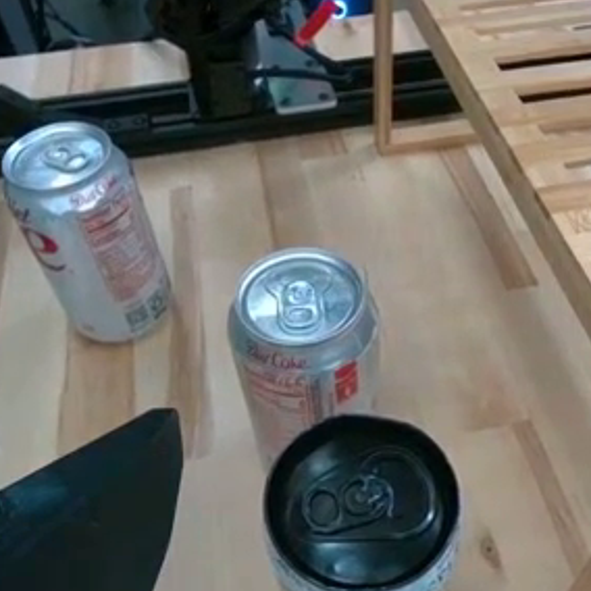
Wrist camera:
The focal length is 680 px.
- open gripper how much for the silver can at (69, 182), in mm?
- 63 mm
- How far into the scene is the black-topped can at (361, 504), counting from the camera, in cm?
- 18.7 cm
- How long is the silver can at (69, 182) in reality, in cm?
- 12.9 cm
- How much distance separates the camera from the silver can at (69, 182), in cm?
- 33.5 cm
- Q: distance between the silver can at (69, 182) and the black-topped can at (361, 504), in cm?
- 24.1 cm
